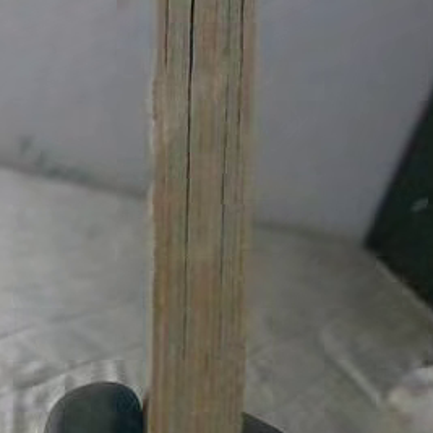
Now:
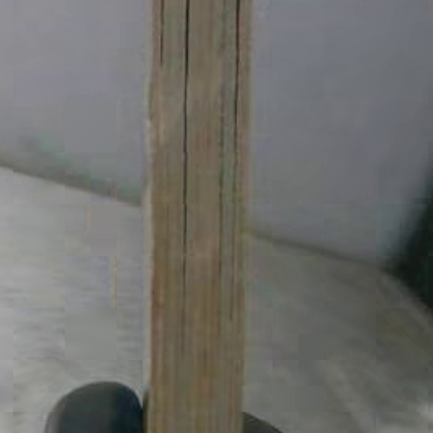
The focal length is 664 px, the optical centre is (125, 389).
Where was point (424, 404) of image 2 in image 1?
[416, 366]
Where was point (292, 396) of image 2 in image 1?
[294, 367]
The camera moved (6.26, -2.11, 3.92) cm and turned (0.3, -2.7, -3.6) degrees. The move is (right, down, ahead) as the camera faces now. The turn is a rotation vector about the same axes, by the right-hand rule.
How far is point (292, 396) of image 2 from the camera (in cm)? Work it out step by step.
In image 1: (294, 367)
Lens distortion: small
Without the rotation = (294, 367) rotated by (-0.3, 2.7, 3.6) degrees = (329, 382)
Shift in x = 329 − 292 = 37 px
Pixels from centre = 329 − 125 = 204 px
Depth = (focal length × move right − pixels from centre × move ahead) ÷ shift = (664 × 6.26 − 204 × 3.92) ÷ 37 = (4156.64 − 799.68) ÷ 37 = 3356.96 ÷ 37 = 90.7 cm
